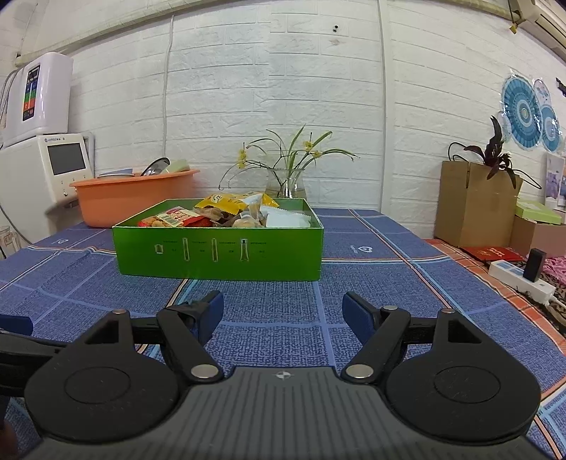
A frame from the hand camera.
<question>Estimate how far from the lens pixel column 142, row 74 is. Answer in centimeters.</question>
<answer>About 61.9 cm</answer>
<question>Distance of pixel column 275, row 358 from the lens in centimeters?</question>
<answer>About 18.7 cm</answer>
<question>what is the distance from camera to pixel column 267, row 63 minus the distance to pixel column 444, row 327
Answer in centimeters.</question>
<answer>About 55.7 cm</answer>
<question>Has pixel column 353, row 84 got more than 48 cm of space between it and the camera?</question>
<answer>Yes</answer>
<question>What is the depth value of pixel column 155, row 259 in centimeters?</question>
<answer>About 29.7 cm</answer>
